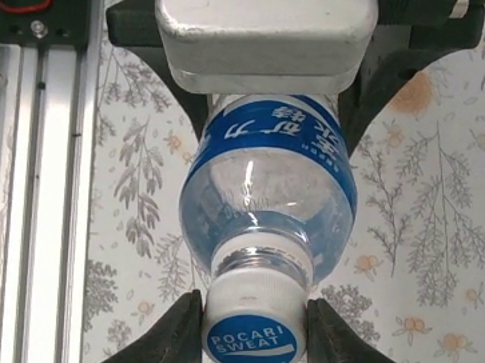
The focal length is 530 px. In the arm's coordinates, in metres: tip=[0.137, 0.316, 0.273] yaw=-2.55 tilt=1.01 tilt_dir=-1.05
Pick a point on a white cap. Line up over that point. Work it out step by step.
White cap: at (255, 319)
Spot straight below the gripper: (255, 308)
Error right in the picture ≈ -0.001 m
Error up in the picture ≈ -0.003 m
Picture right, in the arm's axes = (cos(yaw), sin(yaw)) = (cos(-2.55), sin(-2.55)) = (-0.830, -0.558)
Picture up, in the arm's axes = (-sin(yaw), cos(yaw)) = (0.558, -0.830)
Move = error right × picture right + error up × picture up = -0.001 × (-0.830, -0.558) + (-0.003) × (0.558, -0.830) = (-0.001, 0.003) m
Goal = tip + move = (0.137, 0.316) + (-0.001, 0.003) = (0.136, 0.319) m
Distance to move = √((-0.001)² + 0.003²) = 0.003 m
Lined up before the move (within 0.02 m)? 0.003 < 0.02, so yes
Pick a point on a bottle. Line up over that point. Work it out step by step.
Bottle: at (266, 184)
Spot straight below the gripper: (255, 308)
Error right in the picture ≈ 0.005 m
Error up in the picture ≈ 0.039 m
Picture right, in the arm's axes = (cos(yaw), sin(yaw)) = (cos(-2.55), sin(-2.55)) = (-0.830, -0.558)
Picture up, in the arm's axes = (-sin(yaw), cos(yaw)) = (0.558, -0.830)
Move = error right × picture right + error up × picture up = 0.005 × (-0.830, -0.558) + 0.039 × (0.558, -0.830) = (0.018, -0.035) m
Goal = tip + move = (0.137, 0.316) + (0.018, -0.035) = (0.155, 0.281) m
Distance to move = √(0.018² + (-0.035)²) = 0.039 m
Lined up before the move (within 0.02 m)? 0.039 ≥ 0.02, so no
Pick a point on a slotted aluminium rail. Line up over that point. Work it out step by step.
Slotted aluminium rail: at (7, 163)
Spot straight below the gripper: (255, 308)
Error right in the picture ≈ -0.168 m
Error up in the picture ≈ 0.113 m
Picture right, in the arm's axes = (cos(yaw), sin(yaw)) = (cos(-2.55), sin(-2.55)) = (-0.830, -0.558)
Picture up, in the arm's axes = (-sin(yaw), cos(yaw)) = (0.558, -0.830)
Move = error right × picture right + error up × picture up = -0.168 × (-0.830, -0.558) + 0.113 × (0.558, -0.830) = (0.202, 0.000) m
Goal = tip + move = (0.137, 0.316) + (0.202, 0.000) = (0.339, 0.316) m
Distance to move = √(0.202² + 0.000²) = 0.202 m
Lined up before the move (within 0.02 m)? 0.202 ≥ 0.02, so no
